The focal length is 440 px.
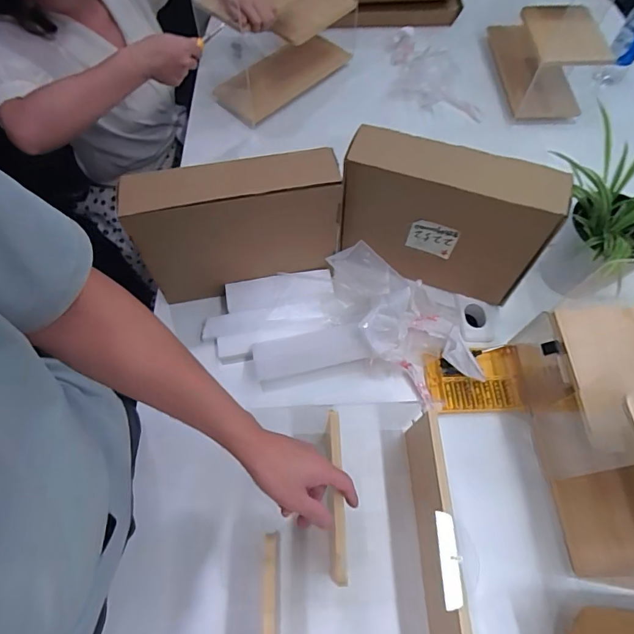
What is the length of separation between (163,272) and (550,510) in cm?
83.0

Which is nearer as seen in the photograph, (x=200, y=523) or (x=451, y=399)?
(x=200, y=523)

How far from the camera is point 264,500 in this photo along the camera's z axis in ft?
2.295

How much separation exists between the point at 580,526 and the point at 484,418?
18.8 cm

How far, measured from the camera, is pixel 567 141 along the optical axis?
1.038m

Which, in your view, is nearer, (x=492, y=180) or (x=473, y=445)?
(x=492, y=180)

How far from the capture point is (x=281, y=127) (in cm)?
104.9

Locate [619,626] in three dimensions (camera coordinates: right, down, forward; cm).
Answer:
(39.2, 39.9, 61.2)

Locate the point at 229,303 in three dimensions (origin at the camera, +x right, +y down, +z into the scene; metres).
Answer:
(-0.159, -0.028, 0.801)

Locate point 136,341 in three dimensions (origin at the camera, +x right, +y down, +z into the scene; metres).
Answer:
(-0.169, 0.021, 0.410)

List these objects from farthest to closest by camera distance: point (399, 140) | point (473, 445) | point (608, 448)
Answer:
point (473, 445) → point (399, 140) → point (608, 448)

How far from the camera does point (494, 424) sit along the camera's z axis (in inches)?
28.96

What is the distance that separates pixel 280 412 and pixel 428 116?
0.780 metres

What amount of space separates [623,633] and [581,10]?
108.9 centimetres

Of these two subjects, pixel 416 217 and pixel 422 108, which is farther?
pixel 422 108

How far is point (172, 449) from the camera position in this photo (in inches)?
28.31

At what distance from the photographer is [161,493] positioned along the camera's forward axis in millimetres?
687

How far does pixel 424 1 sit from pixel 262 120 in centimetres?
53.1

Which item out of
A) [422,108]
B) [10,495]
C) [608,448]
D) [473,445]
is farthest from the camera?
[422,108]

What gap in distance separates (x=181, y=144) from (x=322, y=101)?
1.330 ft

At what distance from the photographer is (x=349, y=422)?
74.3cm

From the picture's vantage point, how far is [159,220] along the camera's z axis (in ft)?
2.772

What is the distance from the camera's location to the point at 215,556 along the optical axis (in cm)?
66.0
